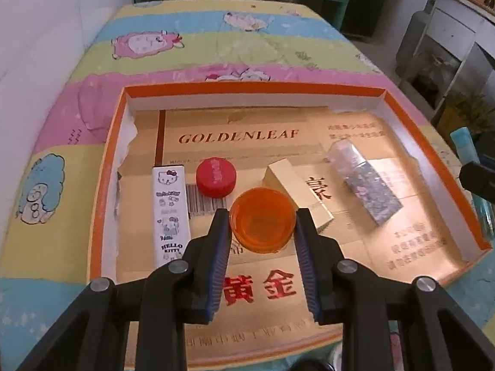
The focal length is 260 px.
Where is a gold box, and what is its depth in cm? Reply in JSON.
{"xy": [301, 196], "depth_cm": 18.2}
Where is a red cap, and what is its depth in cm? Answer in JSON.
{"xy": [216, 177], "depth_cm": 18.6}
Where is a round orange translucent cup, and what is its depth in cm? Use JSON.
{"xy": [263, 213], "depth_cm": 12.2}
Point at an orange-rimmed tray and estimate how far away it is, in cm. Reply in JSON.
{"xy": [254, 89], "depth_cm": 26.2}
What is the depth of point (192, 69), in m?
0.32
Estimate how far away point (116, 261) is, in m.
0.14
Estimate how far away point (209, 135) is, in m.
0.24
